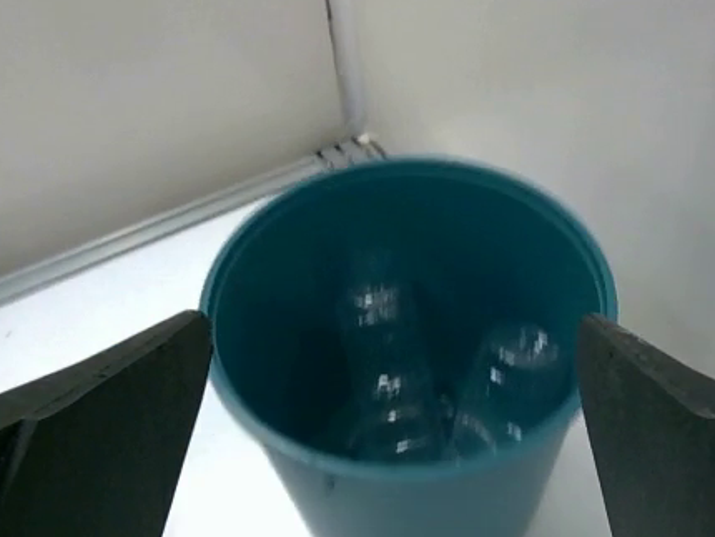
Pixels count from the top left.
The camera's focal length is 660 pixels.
Q1. What's the spatial distance between the surface at (188,59) and the surface at (245,57)?
a: 9 inches
b: 5 inches
c: 3 inches
A1. c

Q2. What's the spatial distance between the surface at (92,333) and the surface at (489,115)?
a: 19 inches
b: 12 inches
A2. a

Q3. What's the spatial distance between the surface at (315,64) and the surface at (511,138)?
a: 96 inches
b: 51 inches
c: 27 inches
d: 15 inches
A3. d

